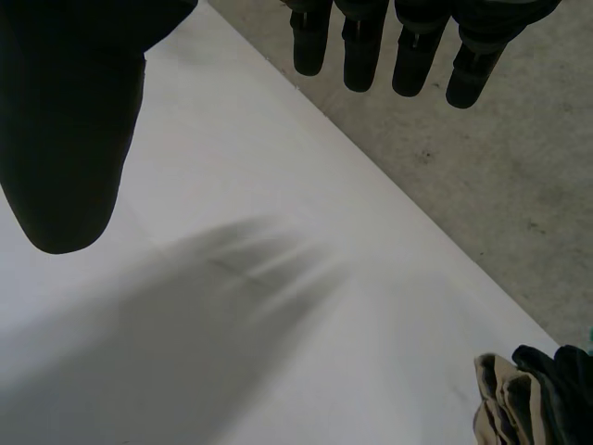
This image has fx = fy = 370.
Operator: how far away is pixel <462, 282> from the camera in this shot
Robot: 0.507 m or so.
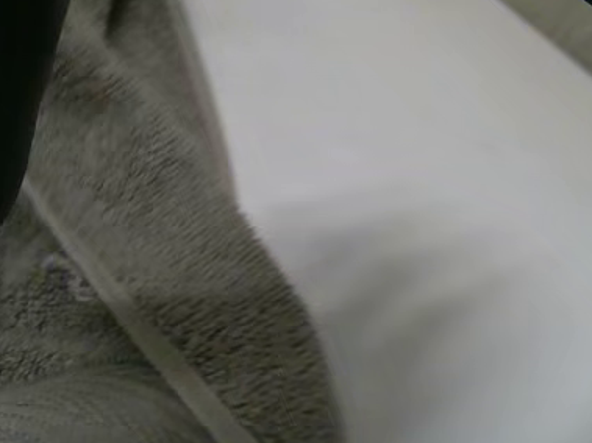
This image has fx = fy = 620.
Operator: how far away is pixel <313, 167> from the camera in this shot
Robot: 0.303 m or so.
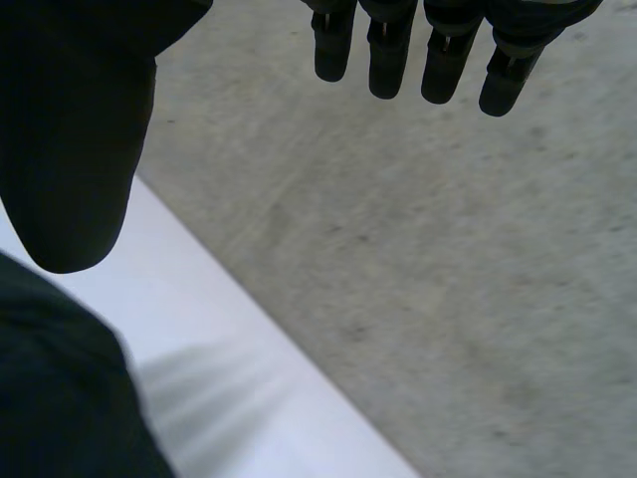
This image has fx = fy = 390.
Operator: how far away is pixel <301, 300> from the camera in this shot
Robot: 0.533 m or so.
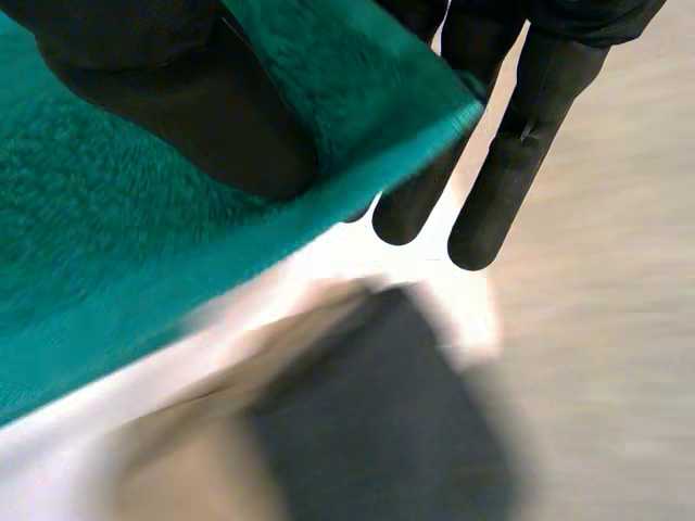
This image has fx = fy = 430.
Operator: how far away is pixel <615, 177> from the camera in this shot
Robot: 0.495 m or so.
